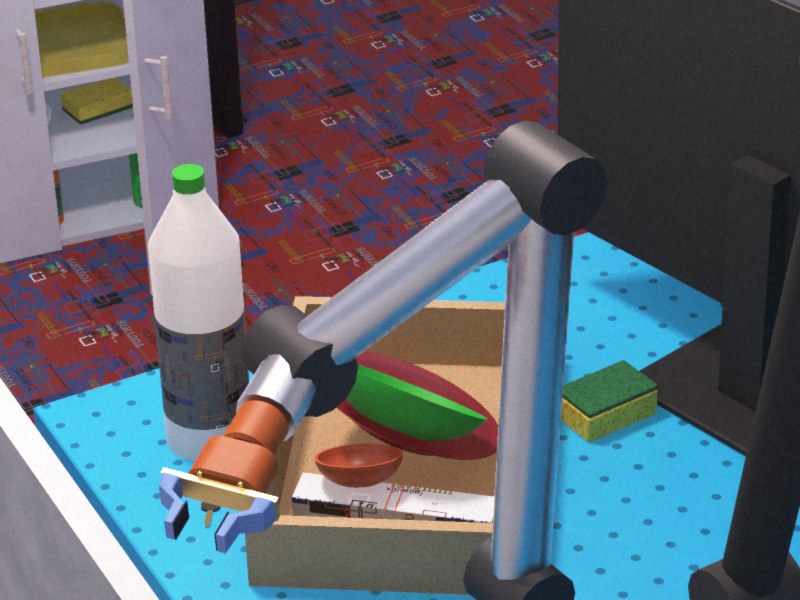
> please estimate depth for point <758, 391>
2.57 meters
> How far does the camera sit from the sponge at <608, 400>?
2.56 meters
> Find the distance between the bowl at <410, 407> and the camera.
2.39 meters
